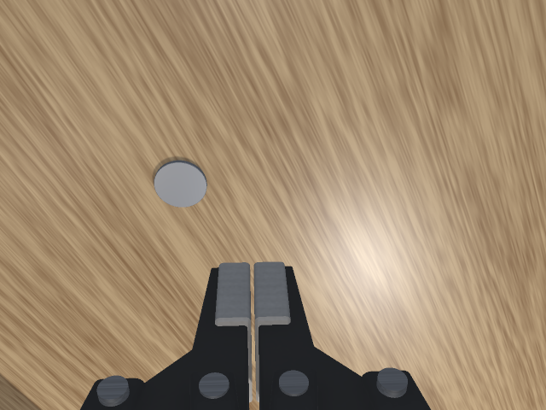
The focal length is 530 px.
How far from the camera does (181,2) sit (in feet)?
0.610

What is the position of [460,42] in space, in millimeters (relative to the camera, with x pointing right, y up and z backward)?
(69, 60, -197)

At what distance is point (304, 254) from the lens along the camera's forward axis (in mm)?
249

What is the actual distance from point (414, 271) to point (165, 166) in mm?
128

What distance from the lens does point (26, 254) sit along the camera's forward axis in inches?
9.57

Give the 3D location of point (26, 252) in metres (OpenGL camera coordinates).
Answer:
(-0.113, -0.022, -0.242)

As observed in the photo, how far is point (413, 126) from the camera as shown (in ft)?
0.705

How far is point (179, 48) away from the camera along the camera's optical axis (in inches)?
7.65

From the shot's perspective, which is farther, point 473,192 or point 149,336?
point 149,336

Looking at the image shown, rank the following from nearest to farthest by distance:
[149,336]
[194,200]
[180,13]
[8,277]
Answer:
1. [180,13]
2. [194,200]
3. [8,277]
4. [149,336]

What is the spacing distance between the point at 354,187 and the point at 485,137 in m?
0.057

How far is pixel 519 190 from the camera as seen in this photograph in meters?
0.233

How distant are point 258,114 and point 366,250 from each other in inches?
3.34

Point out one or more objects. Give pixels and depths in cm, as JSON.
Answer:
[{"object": "coin", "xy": [180, 184], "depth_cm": 22.3}]

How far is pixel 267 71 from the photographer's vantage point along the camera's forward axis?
0.200m

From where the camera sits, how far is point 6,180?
0.222 metres

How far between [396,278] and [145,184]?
5.02 inches

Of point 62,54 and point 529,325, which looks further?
point 529,325
